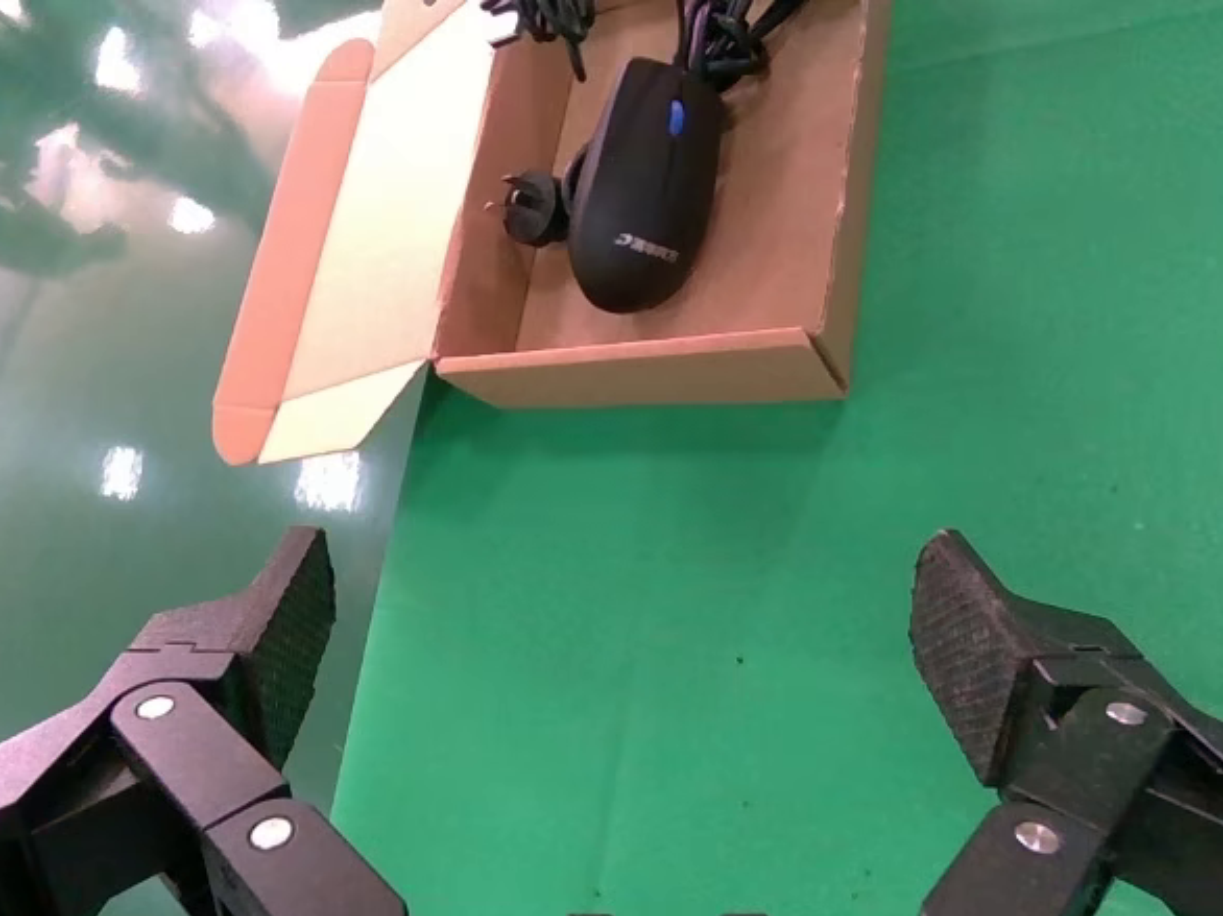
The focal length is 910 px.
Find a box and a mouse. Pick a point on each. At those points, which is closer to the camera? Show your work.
Box: pixel (397, 286), depth ≈ 51.6 cm
Mouse: pixel (641, 186), depth ≈ 39.7 cm
Comparison: 39.7 < 51.6
Closer: mouse
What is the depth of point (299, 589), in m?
0.141
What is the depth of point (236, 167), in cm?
65.2
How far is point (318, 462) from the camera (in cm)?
52.1
